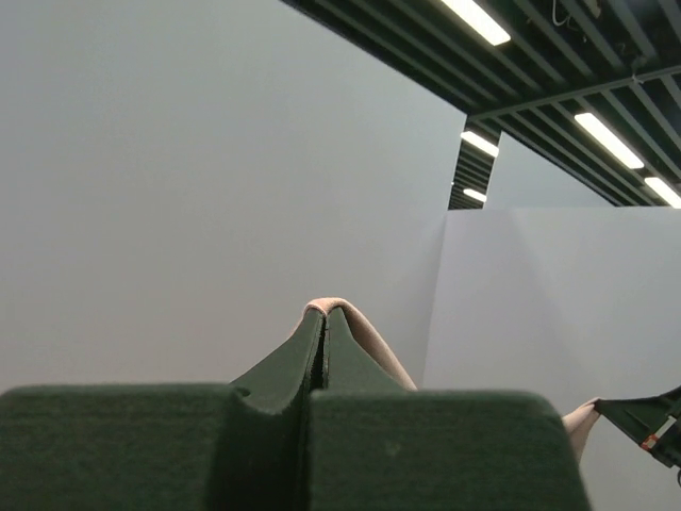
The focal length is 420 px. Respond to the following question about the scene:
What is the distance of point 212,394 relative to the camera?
0.035m

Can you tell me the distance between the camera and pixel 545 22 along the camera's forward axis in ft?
7.168

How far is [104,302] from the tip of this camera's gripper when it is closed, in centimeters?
66.9

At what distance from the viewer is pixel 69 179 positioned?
0.643 meters

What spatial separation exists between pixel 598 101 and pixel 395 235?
260.0 cm

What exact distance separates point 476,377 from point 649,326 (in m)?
0.396

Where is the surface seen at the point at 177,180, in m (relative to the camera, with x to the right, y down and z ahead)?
(-0.295, -0.142, 0.737)

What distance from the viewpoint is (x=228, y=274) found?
2.654ft

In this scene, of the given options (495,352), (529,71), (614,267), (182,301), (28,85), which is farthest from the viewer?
(529,71)

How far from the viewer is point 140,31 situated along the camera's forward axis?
0.679m

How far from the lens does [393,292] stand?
106.4 cm

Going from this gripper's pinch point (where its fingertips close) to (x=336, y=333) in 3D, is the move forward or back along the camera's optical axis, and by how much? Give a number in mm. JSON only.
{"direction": "back", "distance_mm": 37}

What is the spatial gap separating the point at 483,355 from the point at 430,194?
43.4 centimetres

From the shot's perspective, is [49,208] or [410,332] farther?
[410,332]

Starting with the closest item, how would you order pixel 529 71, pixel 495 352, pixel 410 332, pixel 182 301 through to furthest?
1. pixel 182 301
2. pixel 495 352
3. pixel 410 332
4. pixel 529 71

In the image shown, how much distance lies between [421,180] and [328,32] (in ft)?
1.366

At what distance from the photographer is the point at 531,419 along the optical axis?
0.031 metres

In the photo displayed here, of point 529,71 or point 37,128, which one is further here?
point 529,71

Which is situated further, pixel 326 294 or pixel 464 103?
pixel 464 103

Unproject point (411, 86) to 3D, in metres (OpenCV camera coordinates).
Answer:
(0.169, -0.432, 1.031)

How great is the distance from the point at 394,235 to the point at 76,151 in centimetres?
68.5

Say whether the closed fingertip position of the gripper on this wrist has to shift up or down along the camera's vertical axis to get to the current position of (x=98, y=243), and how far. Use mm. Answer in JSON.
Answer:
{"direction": "up", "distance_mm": 47}

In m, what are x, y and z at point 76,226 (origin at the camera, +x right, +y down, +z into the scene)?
(-0.425, -0.055, 0.656)

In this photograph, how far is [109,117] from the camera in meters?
0.665

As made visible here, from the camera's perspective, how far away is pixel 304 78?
0.860m

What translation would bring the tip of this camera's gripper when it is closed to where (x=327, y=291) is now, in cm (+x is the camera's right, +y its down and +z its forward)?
(-3.0, 5.0, 79.7)

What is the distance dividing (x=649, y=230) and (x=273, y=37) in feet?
2.730
